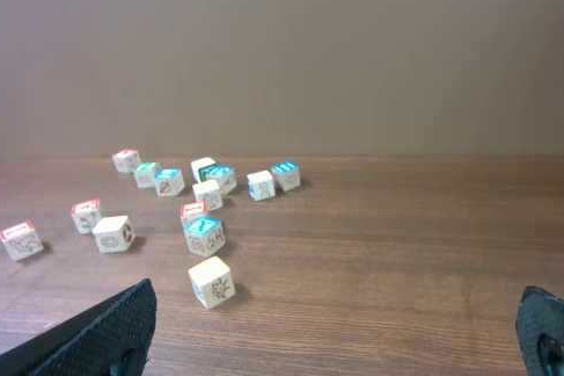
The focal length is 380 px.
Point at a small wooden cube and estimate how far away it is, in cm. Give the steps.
Location: (112, 230)
Opposite edges: (108, 217), (119, 251)
Size in pixels = sqrt((119 - 108)**2 + (251 - 217)**2) = 36 px
True size ~ 4.3 cm
Distance = focal length * true size / size in pixels = 380 * 4.3 / 36 = 45.4 cm
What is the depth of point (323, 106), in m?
0.619
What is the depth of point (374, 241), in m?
0.422
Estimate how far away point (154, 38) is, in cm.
60.1
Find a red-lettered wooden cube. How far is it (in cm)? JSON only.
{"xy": [125, 159], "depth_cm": 62.5}
